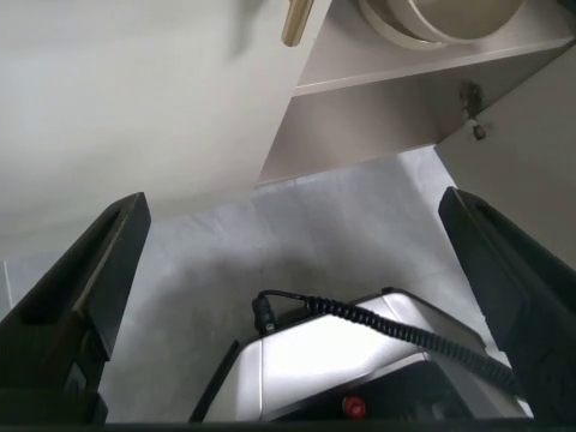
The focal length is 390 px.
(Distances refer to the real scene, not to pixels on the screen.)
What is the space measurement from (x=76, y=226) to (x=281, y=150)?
1.027 feet

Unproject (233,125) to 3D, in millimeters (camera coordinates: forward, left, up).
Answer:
(305, 43, 71)

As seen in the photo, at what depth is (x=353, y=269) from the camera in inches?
29.54

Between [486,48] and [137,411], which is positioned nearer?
[486,48]

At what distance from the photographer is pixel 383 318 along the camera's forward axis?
0.509 m

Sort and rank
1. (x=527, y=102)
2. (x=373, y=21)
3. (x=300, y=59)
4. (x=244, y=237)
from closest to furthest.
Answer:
(x=300, y=59)
(x=373, y=21)
(x=527, y=102)
(x=244, y=237)

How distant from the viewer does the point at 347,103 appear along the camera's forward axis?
0.649 meters

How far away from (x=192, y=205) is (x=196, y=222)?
16.7 cm

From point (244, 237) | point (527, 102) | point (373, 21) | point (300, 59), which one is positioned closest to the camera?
point (300, 59)

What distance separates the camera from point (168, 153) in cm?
31.0

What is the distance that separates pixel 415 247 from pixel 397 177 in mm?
146

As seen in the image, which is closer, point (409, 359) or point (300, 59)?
point (300, 59)

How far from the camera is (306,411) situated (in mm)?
468

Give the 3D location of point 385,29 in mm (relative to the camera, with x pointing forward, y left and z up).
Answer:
(356, -87, 167)

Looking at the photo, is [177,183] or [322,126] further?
[322,126]

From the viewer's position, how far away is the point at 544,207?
544mm

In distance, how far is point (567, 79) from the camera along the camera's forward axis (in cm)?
45.0

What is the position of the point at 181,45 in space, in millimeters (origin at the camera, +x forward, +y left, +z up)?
(186, 51, 82)

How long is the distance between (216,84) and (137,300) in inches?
19.90

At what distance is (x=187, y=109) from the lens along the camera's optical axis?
0.252 meters

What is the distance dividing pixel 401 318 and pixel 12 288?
58.3cm

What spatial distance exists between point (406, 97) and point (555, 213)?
28.7 centimetres

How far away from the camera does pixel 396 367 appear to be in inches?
19.68
